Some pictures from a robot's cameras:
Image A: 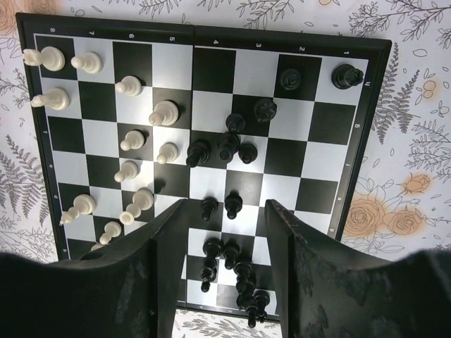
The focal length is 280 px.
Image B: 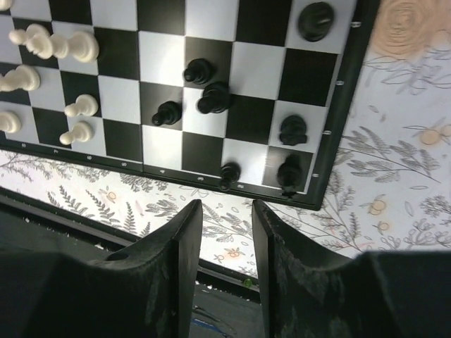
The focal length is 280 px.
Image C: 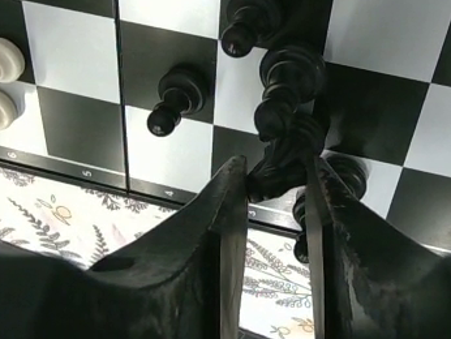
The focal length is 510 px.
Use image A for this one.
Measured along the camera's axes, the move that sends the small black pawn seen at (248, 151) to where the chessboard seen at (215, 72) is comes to 2.6 cm to the left, 6.0 cm up and 1.2 cm back.
